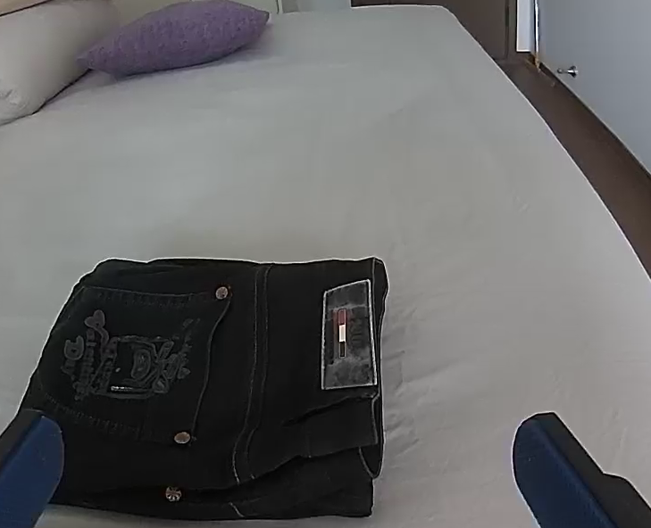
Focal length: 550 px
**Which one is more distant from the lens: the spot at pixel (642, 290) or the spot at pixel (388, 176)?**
The spot at pixel (388, 176)

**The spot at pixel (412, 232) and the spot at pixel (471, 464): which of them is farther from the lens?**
The spot at pixel (412, 232)

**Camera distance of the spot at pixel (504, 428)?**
376 mm

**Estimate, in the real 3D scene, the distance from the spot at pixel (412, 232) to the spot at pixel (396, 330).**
151 mm

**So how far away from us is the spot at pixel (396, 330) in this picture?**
469 mm

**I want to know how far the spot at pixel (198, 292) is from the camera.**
472 mm

